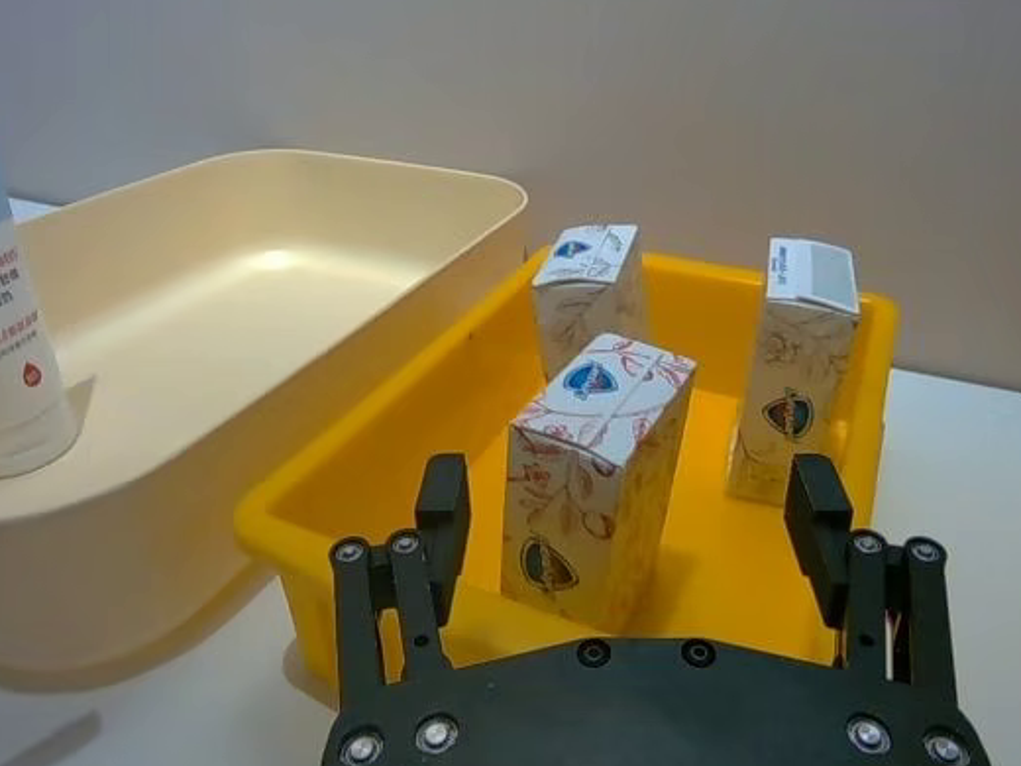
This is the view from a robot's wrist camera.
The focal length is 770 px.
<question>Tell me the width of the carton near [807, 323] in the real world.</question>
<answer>Looks like 1.3 in.</answer>
